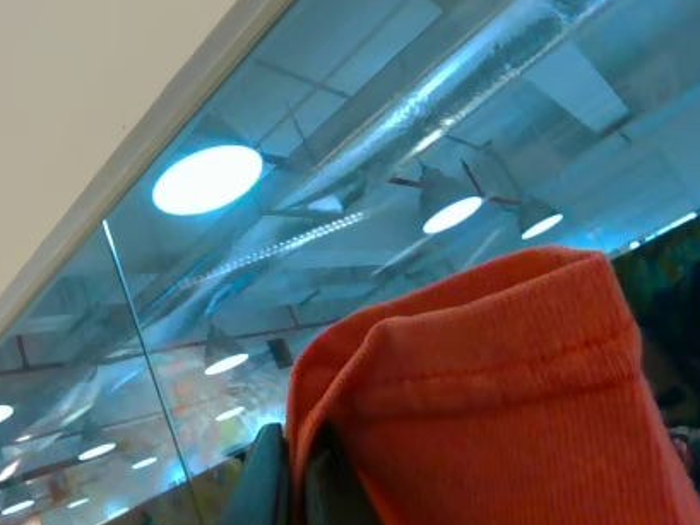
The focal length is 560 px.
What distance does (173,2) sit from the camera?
805 millimetres

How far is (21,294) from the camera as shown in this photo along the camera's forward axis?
1.141 meters

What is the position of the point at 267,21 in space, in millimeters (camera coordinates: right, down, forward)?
(-115, -334, 755)

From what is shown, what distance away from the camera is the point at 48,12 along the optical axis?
1.033 metres

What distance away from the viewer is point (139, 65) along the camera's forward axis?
0.855 meters

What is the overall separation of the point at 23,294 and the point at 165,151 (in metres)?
0.518

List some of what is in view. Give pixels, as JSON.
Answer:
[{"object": "orange-red T-shirt", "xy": [492, 407]}]

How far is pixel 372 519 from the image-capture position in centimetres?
6.3

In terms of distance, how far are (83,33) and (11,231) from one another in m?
0.458

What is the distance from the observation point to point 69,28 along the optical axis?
98.7cm

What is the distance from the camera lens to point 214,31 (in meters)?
0.756

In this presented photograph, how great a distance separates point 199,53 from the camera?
0.779m

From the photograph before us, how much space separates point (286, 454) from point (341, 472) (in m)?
0.011

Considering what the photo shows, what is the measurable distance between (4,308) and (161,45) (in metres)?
0.744

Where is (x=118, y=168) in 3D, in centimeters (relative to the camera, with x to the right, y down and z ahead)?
(-39.7, -16.1, 91.9)
